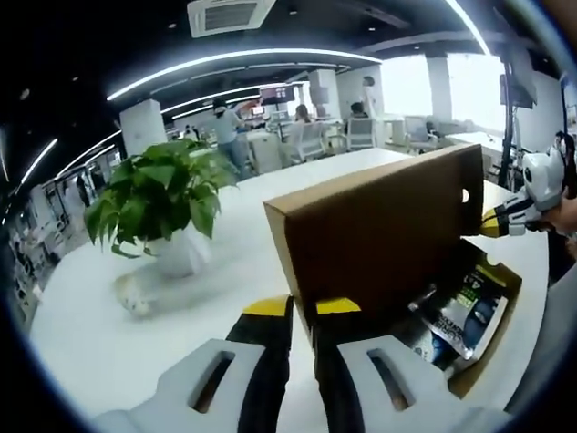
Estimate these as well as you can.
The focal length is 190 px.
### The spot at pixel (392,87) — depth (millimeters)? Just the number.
4096

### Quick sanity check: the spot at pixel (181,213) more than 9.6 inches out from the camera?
yes

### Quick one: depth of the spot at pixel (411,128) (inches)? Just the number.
113.9

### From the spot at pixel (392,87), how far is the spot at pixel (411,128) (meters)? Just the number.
2.491

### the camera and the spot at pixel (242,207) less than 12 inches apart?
no

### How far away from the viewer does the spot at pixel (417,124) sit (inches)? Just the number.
111.8

